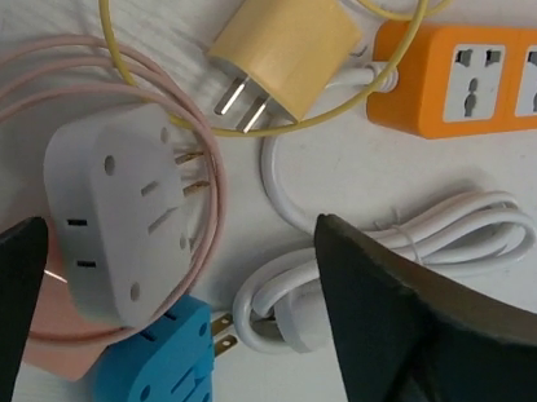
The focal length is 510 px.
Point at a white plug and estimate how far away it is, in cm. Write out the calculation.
Position in the image: (111, 172)
Endpoints: (99, 112), (141, 325)
Size in the image = √((141 - 99)² + (325 - 112)²) = 217 px
Physical size ≈ 6.8 cm
Depth = focal length · physical size / size in the image = 510 · 6.8 / 217 = 16.0 cm
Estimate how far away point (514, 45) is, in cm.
22.3
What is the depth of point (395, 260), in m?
0.104
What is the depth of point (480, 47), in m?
0.214
